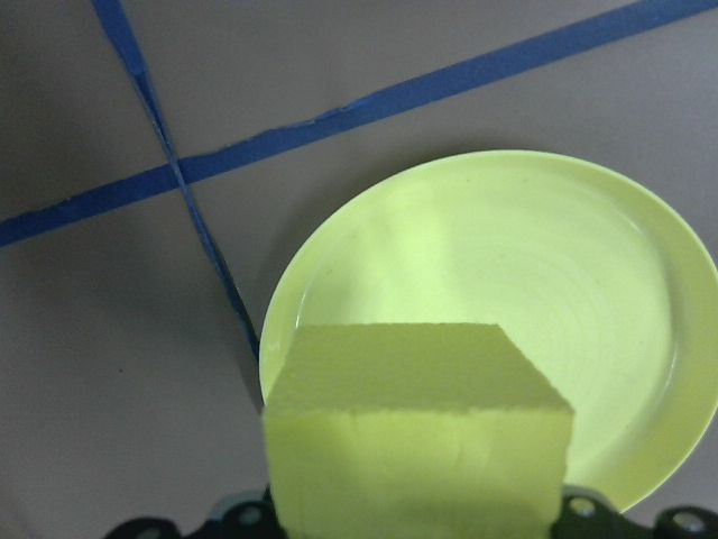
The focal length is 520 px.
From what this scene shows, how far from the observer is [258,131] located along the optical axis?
8.51 inches

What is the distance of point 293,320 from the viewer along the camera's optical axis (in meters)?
0.245

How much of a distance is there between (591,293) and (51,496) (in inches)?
12.30

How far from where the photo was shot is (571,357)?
0.820 ft

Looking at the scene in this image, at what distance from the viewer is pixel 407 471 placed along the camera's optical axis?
0.106m

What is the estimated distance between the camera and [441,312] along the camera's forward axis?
0.798 ft

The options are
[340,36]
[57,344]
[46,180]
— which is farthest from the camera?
[57,344]

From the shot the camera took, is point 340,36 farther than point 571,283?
No

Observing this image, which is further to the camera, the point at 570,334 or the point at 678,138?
the point at 570,334

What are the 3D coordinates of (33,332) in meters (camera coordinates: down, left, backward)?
(0.032, 0.163, -0.255)

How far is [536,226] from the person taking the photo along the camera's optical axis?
0.226m

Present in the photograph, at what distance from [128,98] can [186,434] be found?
168 millimetres

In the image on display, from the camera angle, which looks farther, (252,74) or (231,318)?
(231,318)

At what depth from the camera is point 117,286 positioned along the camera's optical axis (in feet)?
0.802

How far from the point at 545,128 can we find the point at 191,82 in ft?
0.474

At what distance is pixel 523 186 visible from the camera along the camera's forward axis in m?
0.217

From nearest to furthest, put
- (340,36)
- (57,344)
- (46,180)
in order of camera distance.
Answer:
(340,36)
(46,180)
(57,344)

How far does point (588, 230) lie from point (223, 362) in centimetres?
18.0

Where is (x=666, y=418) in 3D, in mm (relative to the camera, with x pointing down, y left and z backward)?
(73, -149, -254)

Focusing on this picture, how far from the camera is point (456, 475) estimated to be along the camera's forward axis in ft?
0.352

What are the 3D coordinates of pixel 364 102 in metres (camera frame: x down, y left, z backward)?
(-0.067, 0.000, -0.210)

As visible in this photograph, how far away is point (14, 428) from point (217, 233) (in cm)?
16.5

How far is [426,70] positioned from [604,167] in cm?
8.0
